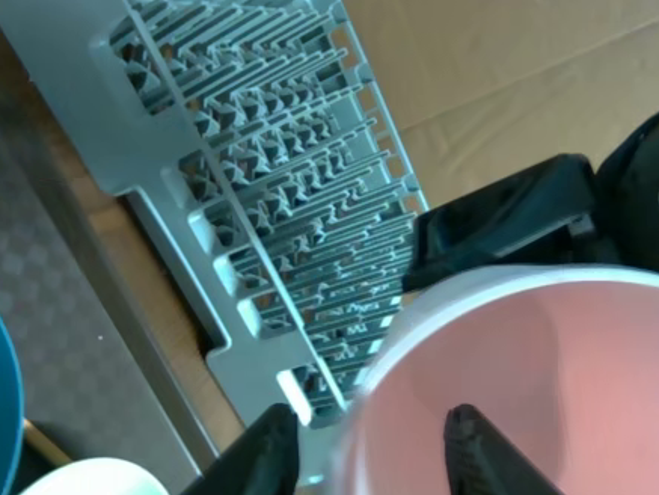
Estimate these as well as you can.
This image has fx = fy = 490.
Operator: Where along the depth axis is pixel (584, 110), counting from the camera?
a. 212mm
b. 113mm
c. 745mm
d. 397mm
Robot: c
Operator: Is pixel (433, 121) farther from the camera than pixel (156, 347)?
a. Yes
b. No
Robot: a
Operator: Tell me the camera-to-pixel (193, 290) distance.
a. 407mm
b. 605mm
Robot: a
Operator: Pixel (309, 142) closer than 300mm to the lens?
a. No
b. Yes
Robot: a
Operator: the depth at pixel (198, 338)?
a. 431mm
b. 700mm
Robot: a
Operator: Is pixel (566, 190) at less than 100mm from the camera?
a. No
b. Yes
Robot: a
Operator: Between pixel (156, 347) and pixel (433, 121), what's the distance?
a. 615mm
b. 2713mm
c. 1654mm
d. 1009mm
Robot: a
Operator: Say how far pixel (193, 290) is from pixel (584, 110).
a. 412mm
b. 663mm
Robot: b
